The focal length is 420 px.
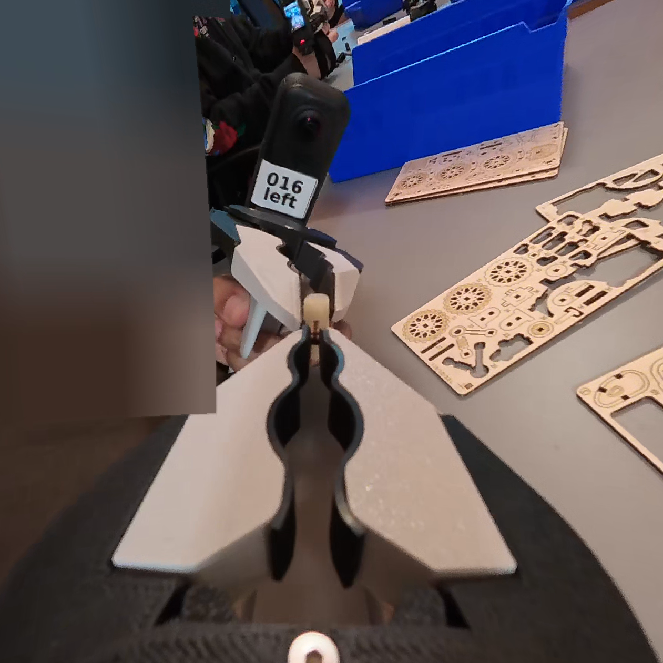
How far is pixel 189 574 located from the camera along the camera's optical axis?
0.194 ft

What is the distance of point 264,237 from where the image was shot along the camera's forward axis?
0.758 feet

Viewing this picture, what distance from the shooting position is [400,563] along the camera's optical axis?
0.063m

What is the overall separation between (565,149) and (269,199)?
301mm

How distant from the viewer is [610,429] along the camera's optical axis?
0.213 meters

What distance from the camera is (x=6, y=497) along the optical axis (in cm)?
20.0

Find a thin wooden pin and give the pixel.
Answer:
(314, 332)

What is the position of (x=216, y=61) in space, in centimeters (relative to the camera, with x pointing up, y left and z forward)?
(60.5, 26.4, 101.0)

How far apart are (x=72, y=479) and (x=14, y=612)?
207 mm

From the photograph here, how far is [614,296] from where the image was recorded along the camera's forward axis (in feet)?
0.878

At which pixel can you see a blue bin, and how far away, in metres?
(456, 104), 0.470 metres

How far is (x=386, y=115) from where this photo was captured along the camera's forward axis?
0.499m

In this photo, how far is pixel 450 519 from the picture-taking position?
0.228ft

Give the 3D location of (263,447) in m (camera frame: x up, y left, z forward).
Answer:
(-0.024, 0.014, 0.083)

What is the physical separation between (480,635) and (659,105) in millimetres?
513
